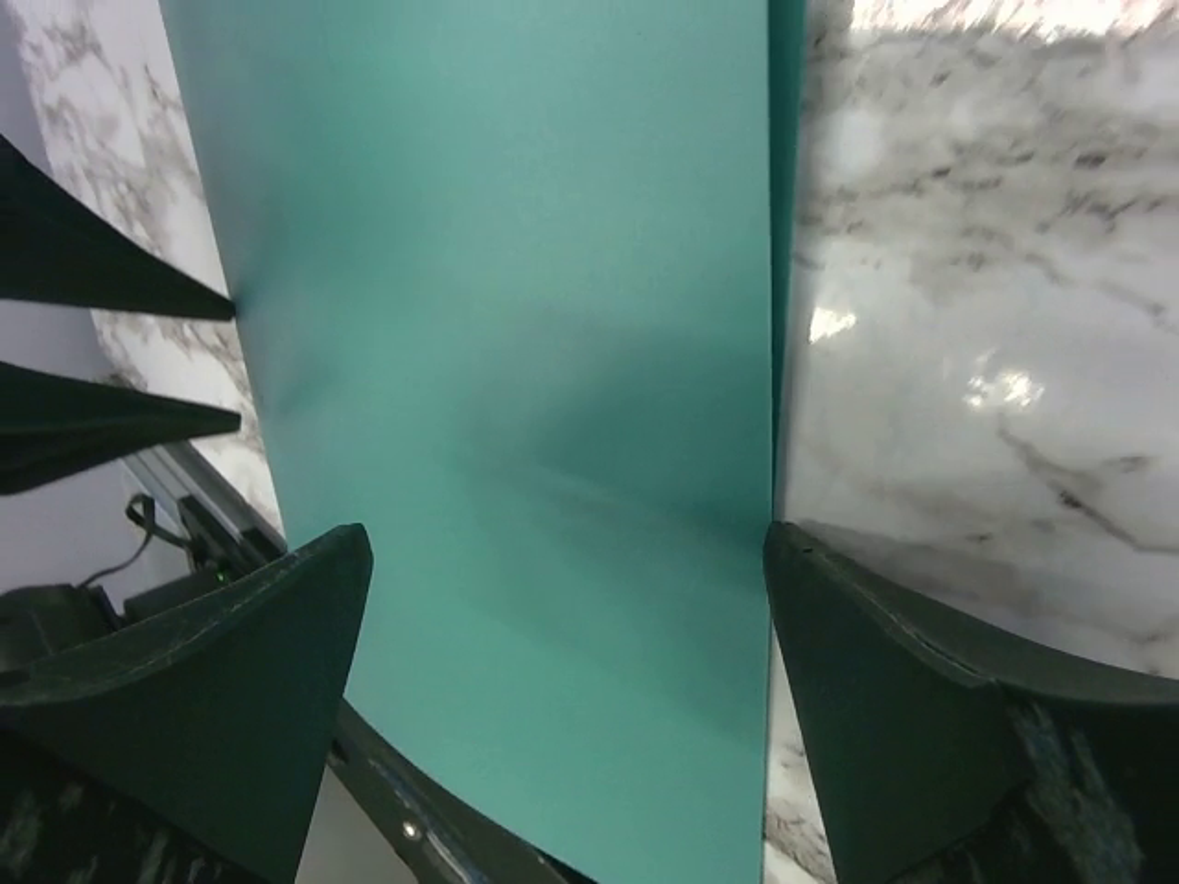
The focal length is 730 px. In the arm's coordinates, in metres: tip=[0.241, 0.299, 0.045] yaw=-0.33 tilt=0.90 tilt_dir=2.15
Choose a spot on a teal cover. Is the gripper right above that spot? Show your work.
Teal cover: at (492, 207)
Spot straight below the gripper: (659, 496)
Error right in the image ≈ -0.050 m
Error up in the image ≈ 0.063 m
Image right, in the arm's axes = (cos(yaw), sin(yaw)) = (cos(-0.33), sin(-0.33)) = (0.946, -0.324)
Image up, in the arm's axes = (-sin(yaw), cos(yaw)) = (0.324, 0.946)
Move = error right × image right + error up × image up = -0.050 × (0.946, -0.324) + 0.063 × (0.324, 0.946) = (-0.027, 0.076) m
Goal = tip + move = (0.241, 0.299) + (-0.027, 0.076) = (0.214, 0.375) m
Length of the move = √((-0.027)² + 0.076²) = 0.081 m
Lined up (within 0.02 m)? 0.081 ≥ 0.02, so no
